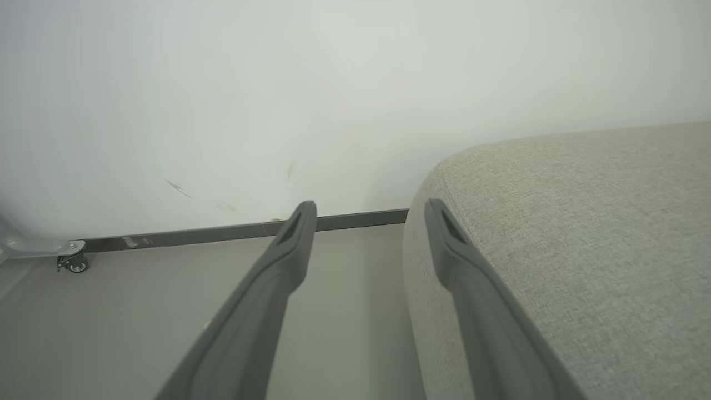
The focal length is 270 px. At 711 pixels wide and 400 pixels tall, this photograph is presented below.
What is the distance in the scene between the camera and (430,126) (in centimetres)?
56.3

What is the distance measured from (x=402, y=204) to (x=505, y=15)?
1.362ft

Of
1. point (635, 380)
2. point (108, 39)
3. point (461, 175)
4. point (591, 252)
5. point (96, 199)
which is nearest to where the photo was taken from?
point (635, 380)

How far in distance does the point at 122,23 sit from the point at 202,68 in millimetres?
136

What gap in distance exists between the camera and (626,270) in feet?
0.518

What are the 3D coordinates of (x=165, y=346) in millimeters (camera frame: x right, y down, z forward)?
(-383, 249, 518)

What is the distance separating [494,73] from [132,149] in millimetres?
752

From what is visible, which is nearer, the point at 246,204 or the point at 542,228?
the point at 542,228

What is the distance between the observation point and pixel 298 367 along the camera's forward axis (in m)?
0.481

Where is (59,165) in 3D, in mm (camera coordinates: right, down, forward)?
(-674, -123, 568)

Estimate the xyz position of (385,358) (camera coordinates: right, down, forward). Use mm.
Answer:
(50, 250, 488)

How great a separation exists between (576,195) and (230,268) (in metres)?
0.686

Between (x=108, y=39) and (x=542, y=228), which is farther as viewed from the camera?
(x=108, y=39)

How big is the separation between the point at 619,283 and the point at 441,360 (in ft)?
0.464

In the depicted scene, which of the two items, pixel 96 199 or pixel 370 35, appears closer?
pixel 370 35

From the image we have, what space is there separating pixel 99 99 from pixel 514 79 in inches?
31.41

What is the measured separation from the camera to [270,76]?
48.6 cm

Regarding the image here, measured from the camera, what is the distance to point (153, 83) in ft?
1.582

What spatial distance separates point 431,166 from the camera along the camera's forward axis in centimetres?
62.4

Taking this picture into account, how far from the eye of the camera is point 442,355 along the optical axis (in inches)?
9.07

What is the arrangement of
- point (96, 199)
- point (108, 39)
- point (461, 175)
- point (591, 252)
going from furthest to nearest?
point (96, 199) → point (108, 39) → point (461, 175) → point (591, 252)

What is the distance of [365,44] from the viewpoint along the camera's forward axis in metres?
0.462

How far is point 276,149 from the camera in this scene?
578 mm
